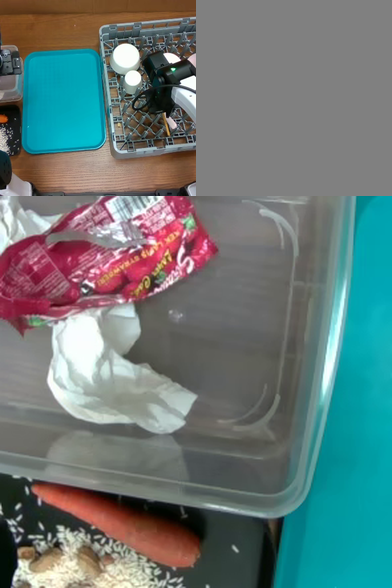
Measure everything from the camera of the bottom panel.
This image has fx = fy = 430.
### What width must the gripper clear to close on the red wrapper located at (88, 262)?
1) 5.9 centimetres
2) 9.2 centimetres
1

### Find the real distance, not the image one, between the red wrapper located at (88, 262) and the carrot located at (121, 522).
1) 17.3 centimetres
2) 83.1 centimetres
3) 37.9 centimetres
1

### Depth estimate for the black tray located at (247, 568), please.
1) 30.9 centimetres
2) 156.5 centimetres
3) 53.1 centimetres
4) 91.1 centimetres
1

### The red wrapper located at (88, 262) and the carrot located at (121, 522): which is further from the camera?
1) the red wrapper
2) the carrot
2

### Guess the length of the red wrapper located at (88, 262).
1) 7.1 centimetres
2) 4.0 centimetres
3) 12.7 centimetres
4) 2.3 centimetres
3

